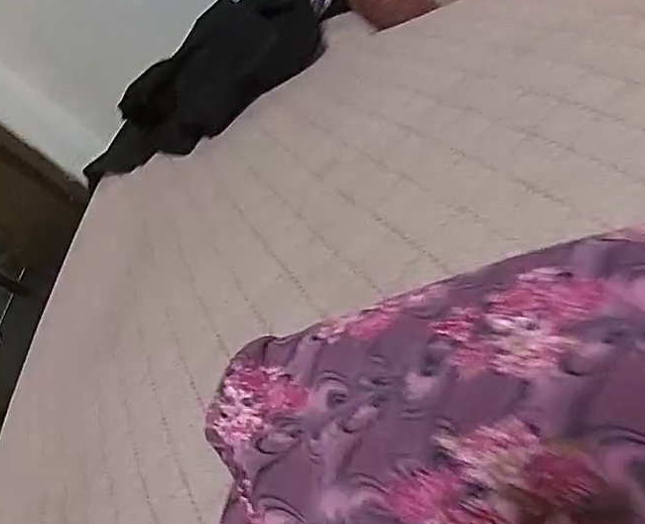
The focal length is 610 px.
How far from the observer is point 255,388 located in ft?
0.961

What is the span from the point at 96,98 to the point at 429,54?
94.0 centimetres

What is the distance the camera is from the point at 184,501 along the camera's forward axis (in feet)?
1.194

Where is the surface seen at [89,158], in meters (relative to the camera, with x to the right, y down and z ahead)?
(-0.539, -0.262, 1.333)

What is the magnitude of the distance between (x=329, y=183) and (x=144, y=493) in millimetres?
269

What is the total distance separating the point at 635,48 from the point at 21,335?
3.826ft

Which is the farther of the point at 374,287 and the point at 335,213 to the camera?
the point at 335,213

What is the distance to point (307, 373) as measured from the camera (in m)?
0.271

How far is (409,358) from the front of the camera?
0.796 ft

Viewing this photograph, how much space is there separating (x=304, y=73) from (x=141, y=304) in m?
0.306

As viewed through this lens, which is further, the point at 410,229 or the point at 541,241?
the point at 410,229

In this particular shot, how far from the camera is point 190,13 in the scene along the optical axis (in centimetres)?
103.9

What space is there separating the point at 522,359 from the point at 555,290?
0.030 metres

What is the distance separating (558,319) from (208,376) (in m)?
0.278

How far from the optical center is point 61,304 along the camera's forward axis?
2.652ft

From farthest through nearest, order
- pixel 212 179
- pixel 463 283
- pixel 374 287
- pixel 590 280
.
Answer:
pixel 212 179 → pixel 374 287 → pixel 463 283 → pixel 590 280

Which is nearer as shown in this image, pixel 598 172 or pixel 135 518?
pixel 598 172

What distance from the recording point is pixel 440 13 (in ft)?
1.936

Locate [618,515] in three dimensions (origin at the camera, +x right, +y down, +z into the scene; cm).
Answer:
(9.0, 7.6, 15.9)

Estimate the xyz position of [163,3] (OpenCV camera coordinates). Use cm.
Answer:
(-30.7, -48.5, 103.0)

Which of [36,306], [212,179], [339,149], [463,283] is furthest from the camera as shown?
[36,306]

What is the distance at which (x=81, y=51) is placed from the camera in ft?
3.743

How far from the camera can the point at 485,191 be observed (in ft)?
1.164
